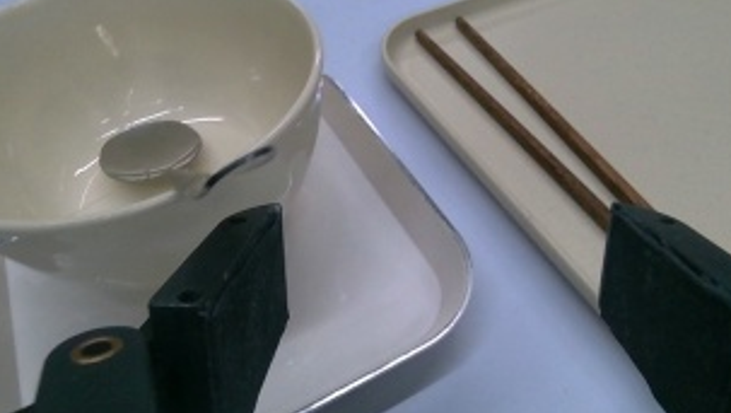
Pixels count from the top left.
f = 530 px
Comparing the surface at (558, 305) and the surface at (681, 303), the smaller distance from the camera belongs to the surface at (681, 303).
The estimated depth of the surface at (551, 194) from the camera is 204 millimetres.
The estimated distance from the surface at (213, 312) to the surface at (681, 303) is 68 millimetres.
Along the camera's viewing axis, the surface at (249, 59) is 202 millimetres out.
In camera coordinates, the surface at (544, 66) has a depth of 256 millimetres.
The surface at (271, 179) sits 149 millimetres from the camera.
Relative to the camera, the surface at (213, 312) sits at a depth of 69 millimetres.
